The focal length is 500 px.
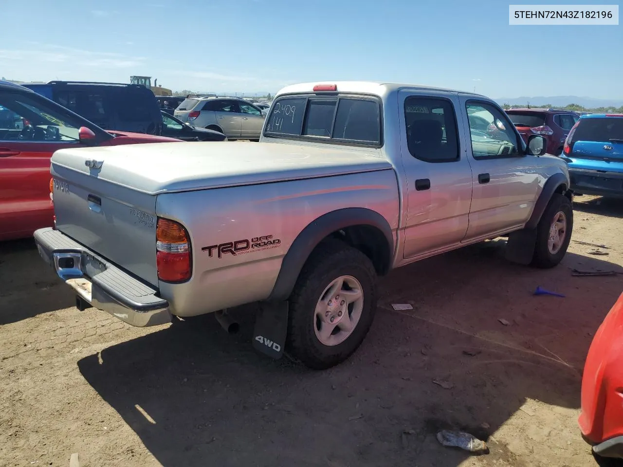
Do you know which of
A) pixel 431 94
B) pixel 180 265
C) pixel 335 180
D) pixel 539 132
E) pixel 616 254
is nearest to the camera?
pixel 180 265

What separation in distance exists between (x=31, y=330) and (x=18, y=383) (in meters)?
0.78

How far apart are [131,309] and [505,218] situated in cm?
376

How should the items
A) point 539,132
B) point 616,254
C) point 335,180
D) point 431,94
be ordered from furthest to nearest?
point 539,132 > point 616,254 > point 431,94 > point 335,180

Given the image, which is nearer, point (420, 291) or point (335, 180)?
point (335, 180)

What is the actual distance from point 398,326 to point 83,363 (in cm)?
243

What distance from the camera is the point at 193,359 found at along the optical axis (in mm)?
3555

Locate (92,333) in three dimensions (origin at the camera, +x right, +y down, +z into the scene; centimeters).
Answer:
(-170, 78, 387)

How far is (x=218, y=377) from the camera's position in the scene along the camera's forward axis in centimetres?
334

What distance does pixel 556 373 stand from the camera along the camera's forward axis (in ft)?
11.8

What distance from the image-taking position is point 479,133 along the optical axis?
468 centimetres

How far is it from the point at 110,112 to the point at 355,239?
8263mm

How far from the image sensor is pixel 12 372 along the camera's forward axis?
10.8ft

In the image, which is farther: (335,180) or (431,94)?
(431,94)

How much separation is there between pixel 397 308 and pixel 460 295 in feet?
2.70

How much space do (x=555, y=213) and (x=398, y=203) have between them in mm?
2851

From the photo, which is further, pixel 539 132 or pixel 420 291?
pixel 539 132

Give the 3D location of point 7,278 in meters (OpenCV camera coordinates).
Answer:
(-2.93, 0.43, 4.80)

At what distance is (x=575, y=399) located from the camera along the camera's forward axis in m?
3.29

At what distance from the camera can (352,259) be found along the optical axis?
11.0ft

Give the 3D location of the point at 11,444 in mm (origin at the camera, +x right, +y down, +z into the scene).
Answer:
(-1595, 1123, 2658)

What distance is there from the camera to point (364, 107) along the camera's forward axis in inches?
157

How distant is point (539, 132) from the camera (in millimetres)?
12000
